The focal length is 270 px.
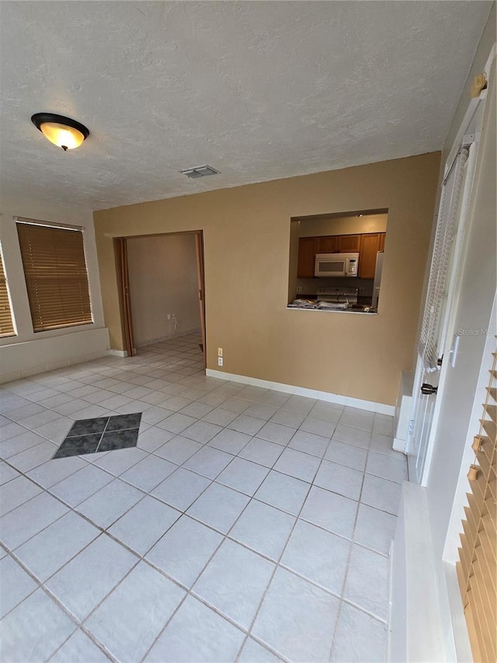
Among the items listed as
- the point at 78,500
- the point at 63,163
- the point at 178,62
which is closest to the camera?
the point at 178,62

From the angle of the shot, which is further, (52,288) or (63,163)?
(52,288)

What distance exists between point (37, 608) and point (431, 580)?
1.55 m

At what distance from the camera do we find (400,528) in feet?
3.80

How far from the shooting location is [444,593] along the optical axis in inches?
30.5

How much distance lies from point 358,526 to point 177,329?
518cm

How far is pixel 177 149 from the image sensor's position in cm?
221

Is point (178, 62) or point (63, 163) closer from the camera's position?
point (178, 62)

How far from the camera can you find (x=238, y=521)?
1.53 meters

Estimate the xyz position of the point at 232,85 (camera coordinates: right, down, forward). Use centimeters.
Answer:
(-9, -136, 148)

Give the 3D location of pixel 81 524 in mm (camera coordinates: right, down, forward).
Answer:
(-942, 1089, 1508)

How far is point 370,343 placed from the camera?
2725 millimetres

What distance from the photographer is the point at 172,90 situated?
1.52 metres

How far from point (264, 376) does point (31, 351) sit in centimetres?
323

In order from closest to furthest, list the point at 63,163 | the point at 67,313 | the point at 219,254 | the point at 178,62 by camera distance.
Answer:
the point at 178,62, the point at 63,163, the point at 219,254, the point at 67,313

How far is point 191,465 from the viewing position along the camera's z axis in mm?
1984

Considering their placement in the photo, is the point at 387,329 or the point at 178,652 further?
the point at 387,329

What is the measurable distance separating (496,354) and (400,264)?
6.78 ft

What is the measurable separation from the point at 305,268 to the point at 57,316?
415 cm

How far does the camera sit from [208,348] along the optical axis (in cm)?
374

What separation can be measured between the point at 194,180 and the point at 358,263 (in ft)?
9.54

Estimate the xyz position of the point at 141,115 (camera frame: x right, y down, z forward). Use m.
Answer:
(-0.70, -1.41, 1.75)

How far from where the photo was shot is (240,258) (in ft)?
10.7
